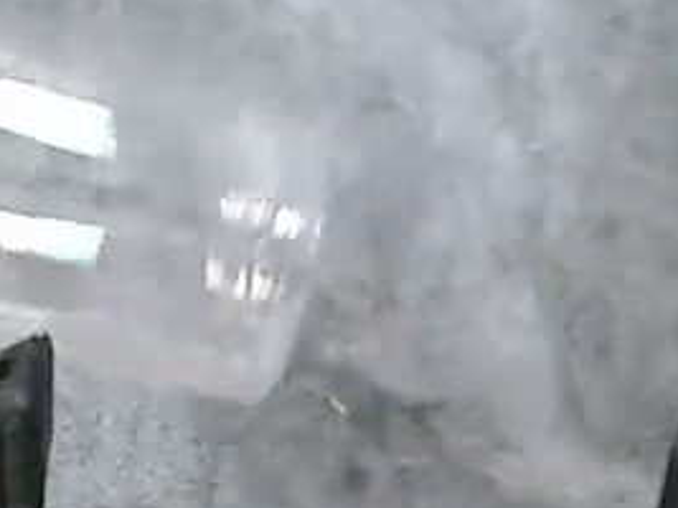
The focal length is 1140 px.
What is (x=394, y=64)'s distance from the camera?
0.523ft

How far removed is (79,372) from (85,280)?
0.01 meters

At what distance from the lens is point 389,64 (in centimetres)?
15.9

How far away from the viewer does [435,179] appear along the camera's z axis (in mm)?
165

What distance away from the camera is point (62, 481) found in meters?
0.17

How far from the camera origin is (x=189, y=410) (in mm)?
170

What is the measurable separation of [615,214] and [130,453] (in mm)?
79

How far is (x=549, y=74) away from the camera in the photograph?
16.4cm

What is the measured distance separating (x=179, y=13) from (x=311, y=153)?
0.088 ft

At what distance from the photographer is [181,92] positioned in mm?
155

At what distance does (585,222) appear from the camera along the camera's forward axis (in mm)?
171

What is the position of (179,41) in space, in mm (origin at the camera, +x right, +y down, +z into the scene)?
(-22, -29, 153)

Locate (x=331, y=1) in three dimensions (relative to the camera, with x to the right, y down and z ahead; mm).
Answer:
(-1, -34, 155)

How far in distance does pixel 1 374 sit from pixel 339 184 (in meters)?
0.06

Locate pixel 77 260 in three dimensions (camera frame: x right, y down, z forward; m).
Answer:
(-0.037, 0.001, 0.160)

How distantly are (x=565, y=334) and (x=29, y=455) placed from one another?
0.09 m

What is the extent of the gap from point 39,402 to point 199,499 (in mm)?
57

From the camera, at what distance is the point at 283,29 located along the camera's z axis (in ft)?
0.51
